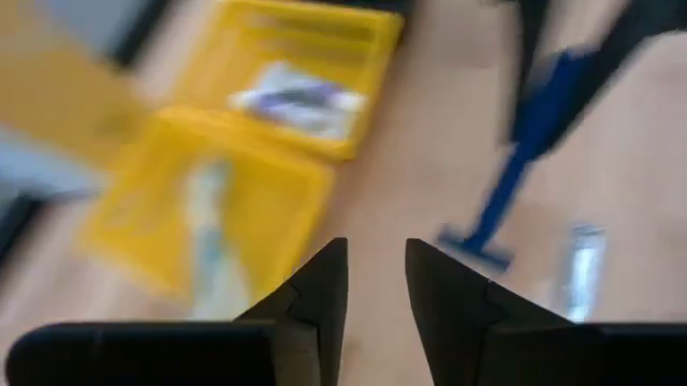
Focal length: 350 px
The distance between the lens and the spot at column 494, row 294 is 6.8 centimeters.
The distance between the lens and the spot at column 544, row 292 is 23.4 centimeters.
The distance between the lens and the spot at column 566, row 74 is 12.1 centimeters.
The distance between the lens and the spot at column 341, row 206 is 27.7 centimeters.
The distance between the lens and the spot at column 560, row 245 is 24.2 centimeters.
The distance between the lens and the spot at column 405, row 367 is 23.4 centimeters.
